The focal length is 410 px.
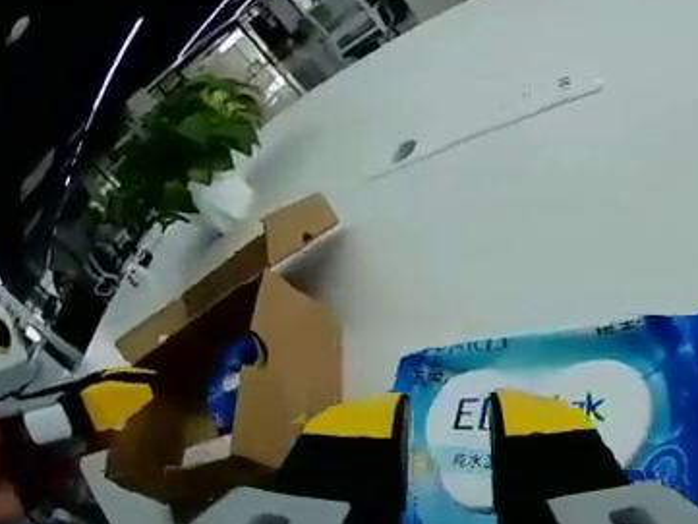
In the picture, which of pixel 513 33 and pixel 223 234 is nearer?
pixel 513 33

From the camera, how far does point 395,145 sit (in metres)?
0.52

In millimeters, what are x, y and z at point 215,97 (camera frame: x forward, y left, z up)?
(697, 264, 294)

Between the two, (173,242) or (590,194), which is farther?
(173,242)

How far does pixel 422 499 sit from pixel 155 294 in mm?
960

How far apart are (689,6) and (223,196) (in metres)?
0.82

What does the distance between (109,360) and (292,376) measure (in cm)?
102.5

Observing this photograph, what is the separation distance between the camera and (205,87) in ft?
2.25

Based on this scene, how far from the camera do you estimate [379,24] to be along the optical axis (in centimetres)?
282.9

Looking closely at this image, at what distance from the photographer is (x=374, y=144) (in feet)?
1.86

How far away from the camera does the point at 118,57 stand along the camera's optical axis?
471.5 centimetres

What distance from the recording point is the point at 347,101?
81.1 cm

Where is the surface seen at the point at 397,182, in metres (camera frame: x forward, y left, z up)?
(0.453, -0.054, 0.090)

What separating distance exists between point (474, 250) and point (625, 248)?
120 mm

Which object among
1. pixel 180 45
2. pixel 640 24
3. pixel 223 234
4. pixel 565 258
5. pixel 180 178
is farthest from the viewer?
pixel 180 45

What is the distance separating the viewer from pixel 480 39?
566 millimetres

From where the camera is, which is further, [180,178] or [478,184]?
[180,178]

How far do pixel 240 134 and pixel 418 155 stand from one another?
1.236 feet

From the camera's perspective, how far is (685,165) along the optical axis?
0.658 feet

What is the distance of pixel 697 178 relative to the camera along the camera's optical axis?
0.623 ft

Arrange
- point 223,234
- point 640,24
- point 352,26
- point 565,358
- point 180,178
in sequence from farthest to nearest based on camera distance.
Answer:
point 352,26 > point 223,234 > point 180,178 > point 640,24 > point 565,358

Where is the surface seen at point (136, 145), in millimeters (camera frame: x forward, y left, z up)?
(623, 381, 182)

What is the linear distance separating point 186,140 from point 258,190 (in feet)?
0.69
